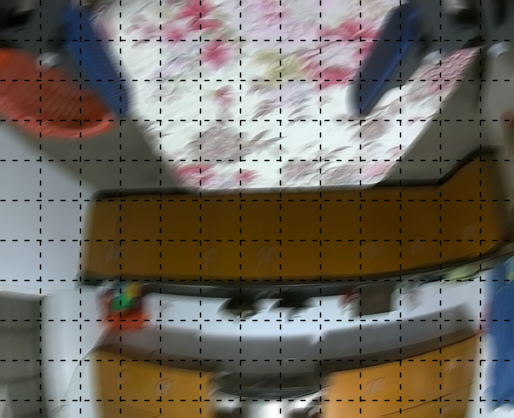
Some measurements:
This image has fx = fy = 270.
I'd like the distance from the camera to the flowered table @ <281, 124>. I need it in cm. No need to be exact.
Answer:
Along the camera's viewing axis, the flowered table @ <281, 124> is 46 cm out.
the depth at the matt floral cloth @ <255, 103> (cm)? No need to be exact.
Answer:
As far as I can tell, the matt floral cloth @ <255, 103> is 40 cm from the camera.
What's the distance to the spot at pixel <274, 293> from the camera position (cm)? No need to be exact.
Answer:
The spot at pixel <274, 293> appears at a camera distance of 204 cm.
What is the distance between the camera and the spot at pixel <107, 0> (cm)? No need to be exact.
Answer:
From where the picture was taken, the spot at pixel <107, 0> is about 21 cm away.
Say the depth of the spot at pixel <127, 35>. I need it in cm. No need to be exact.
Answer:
The estimated depth of the spot at pixel <127, 35> from the camera is 25 cm.
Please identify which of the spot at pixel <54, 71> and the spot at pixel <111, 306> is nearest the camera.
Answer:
Out of the spot at pixel <54, 71> and the spot at pixel <111, 306>, closest to the camera is the spot at pixel <54, 71>.
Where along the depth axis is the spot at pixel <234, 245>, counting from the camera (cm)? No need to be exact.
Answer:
Looking through the camera, the spot at pixel <234, 245> is about 189 cm away.
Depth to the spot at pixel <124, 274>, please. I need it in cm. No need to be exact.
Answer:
As far as I can tell, the spot at pixel <124, 274> is 186 cm from the camera.
